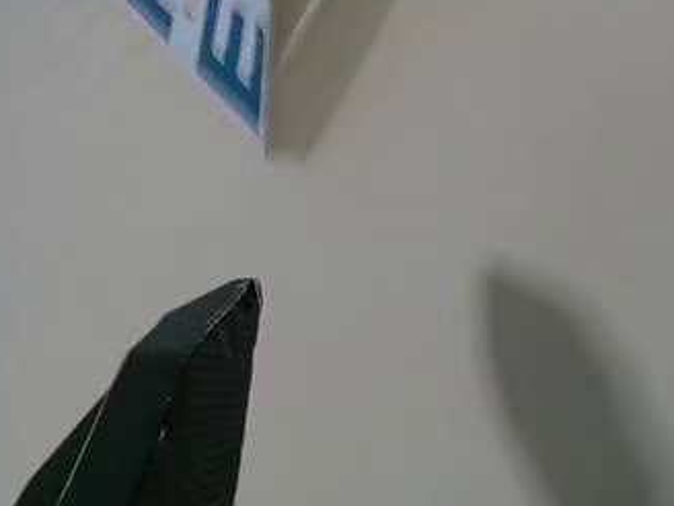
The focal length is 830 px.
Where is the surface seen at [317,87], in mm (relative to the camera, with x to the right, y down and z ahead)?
(-5, -44, 222)

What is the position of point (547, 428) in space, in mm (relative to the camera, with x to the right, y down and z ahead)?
(36, 30, 139)

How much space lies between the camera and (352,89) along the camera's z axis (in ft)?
0.677

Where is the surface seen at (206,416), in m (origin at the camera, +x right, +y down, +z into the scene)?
(-0.013, 0.017, 0.089)

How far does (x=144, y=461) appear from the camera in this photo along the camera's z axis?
75mm

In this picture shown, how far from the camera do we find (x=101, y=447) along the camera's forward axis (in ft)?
0.254

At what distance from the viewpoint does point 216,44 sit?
21.7cm

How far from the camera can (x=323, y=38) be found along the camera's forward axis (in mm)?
222

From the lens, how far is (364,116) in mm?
200

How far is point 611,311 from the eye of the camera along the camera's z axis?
131 mm

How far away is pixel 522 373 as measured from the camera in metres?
0.145

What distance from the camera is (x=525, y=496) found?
5.58 inches
